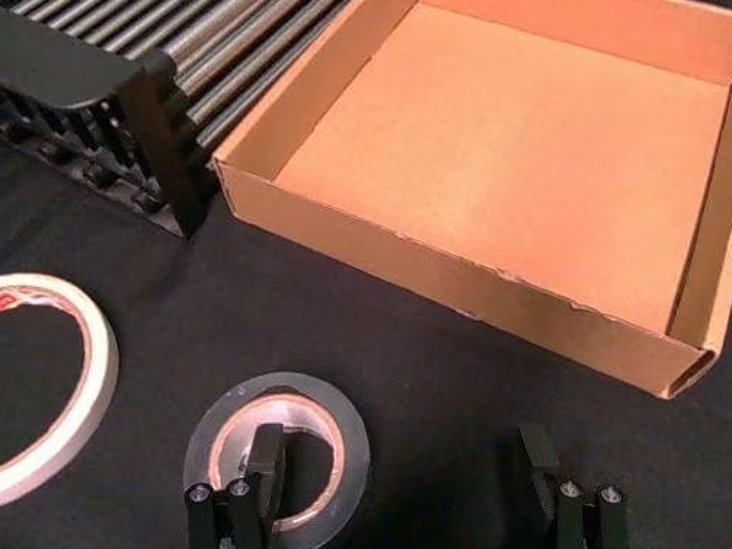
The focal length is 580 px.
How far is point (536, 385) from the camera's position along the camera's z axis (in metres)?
0.216

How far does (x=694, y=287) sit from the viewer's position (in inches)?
8.58

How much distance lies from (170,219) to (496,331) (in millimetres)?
153

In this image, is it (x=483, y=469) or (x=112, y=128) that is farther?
(x=112, y=128)

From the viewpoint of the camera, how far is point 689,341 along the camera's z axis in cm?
19.6

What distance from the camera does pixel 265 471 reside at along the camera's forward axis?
0.163 metres

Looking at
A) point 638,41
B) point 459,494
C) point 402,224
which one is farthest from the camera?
point 638,41

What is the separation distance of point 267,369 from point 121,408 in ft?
0.184

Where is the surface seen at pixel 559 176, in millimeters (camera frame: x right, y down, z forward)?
(93, -47, 272)

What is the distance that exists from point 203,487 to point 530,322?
0.421 ft

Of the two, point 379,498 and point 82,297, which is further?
point 82,297

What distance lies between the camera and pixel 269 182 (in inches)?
9.10

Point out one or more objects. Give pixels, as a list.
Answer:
- silver tape [278,415]

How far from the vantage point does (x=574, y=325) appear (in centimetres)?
20.4

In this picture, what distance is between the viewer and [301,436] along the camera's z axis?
0.687 feet

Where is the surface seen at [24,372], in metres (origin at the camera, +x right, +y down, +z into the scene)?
(-0.136, 0.039, 0.229)

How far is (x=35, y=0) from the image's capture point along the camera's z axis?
35.7 cm

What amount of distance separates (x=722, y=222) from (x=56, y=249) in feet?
0.936
